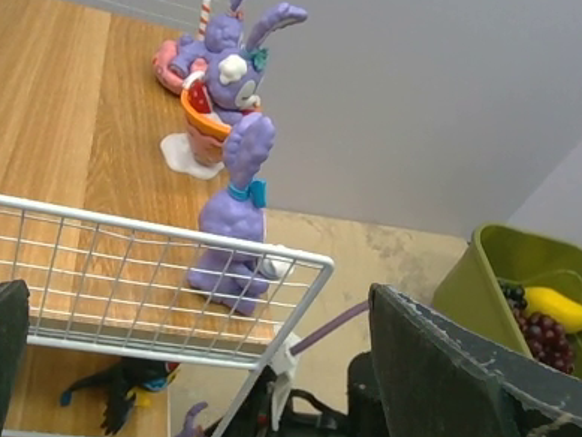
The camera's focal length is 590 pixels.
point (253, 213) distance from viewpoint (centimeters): 24.7
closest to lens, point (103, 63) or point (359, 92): point (103, 63)
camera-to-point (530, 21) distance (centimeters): 86.6
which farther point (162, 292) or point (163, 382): point (163, 382)
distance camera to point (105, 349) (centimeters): 24.5
